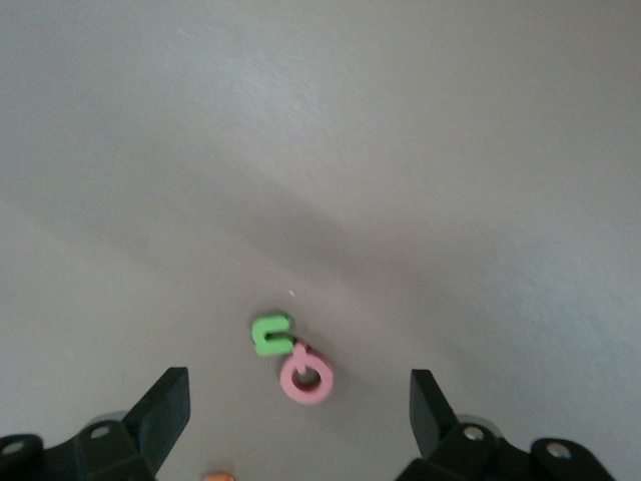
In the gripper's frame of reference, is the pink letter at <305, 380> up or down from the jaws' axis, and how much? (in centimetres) Down: 3.2 centimetres
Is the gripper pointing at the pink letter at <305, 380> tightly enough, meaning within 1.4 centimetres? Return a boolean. False
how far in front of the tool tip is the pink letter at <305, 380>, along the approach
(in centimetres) Approx. 8.1 centimetres
